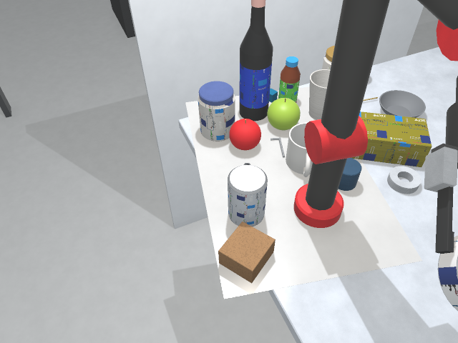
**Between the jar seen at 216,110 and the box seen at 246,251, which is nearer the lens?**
The box

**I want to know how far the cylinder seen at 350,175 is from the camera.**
79.5 cm

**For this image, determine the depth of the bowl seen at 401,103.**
102.6 cm

